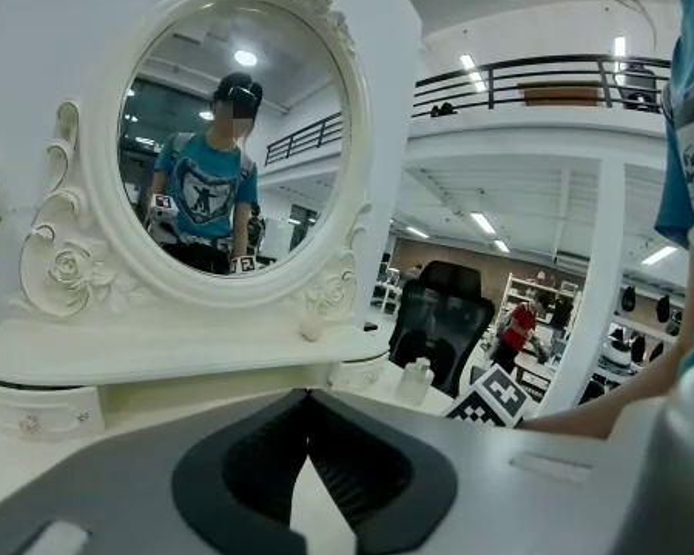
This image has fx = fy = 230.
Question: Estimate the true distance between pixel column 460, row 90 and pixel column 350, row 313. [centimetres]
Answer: 340.5 centimetres.

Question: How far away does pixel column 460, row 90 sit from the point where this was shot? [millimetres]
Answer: 2434 millimetres.

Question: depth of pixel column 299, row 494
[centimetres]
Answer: 21.2 centimetres.

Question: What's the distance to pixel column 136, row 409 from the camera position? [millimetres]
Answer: 223 millimetres.

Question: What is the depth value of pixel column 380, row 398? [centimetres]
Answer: 47.8 centimetres.

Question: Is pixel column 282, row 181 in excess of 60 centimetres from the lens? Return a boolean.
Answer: False

